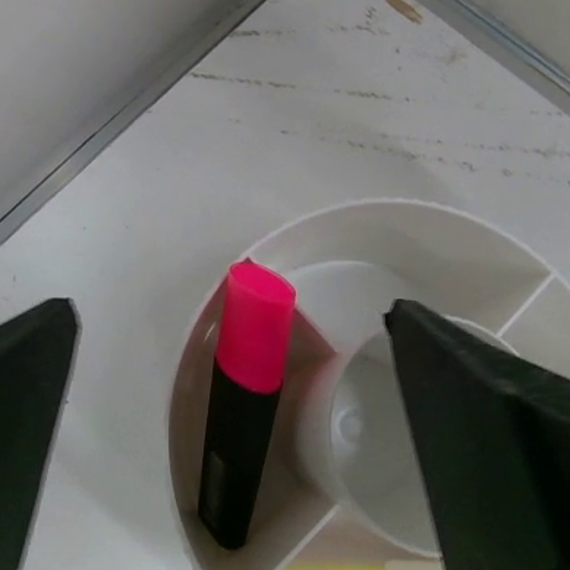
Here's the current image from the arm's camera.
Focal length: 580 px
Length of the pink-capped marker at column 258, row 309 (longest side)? 8.9cm.
